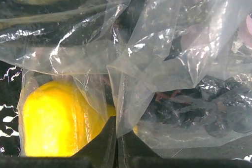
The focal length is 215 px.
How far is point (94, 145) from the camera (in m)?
0.092
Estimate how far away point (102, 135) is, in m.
0.104
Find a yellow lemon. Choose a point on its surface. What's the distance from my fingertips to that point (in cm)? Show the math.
Where the fingertips would meet: at (117, 119), depth ≈ 14.9 cm
Yellow lemon: at (54, 124), depth ≈ 14.7 cm
Ahead = object depth − fingertip depth = 14.7 − 14.9 = -0.2 cm
Right of the fingertips ≈ -4.4 cm
Down from the fingertips ≈ 0.3 cm
Distance = √(ahead² + right² + down²) = √((-0.2)² + (-4.4)² + 0.3²) = 4.4 cm
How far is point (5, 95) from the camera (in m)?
0.228
